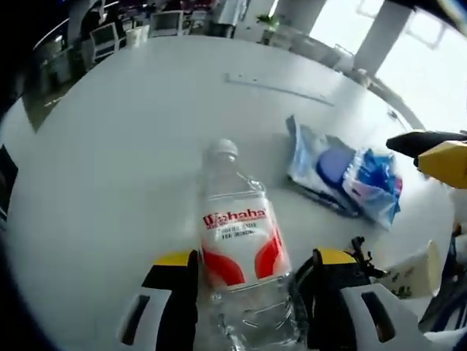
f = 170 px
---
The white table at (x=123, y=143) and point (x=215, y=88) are 18.7 centimeters apart.
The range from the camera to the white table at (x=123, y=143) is 17.5 centimeters.
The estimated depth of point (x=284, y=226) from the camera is 15.3 centimeters.
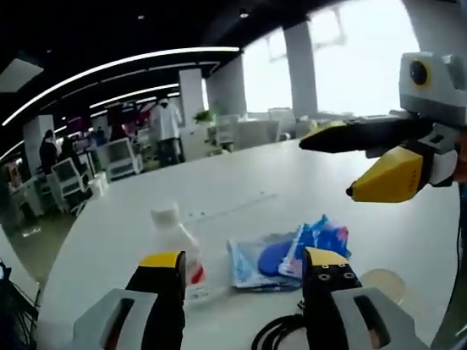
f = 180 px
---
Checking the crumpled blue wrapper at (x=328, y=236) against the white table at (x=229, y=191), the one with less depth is the crumpled blue wrapper.
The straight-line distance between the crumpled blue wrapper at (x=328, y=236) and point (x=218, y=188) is 41.9 centimeters.
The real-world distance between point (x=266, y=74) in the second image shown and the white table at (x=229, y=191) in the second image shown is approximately 361.0 centimeters.
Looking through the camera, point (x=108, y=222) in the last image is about 47.6 centimeters away.
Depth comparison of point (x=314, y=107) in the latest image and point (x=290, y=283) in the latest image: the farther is point (x=314, y=107) in the latest image.
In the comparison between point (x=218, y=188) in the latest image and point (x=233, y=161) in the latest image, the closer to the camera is point (x=218, y=188) in the latest image.
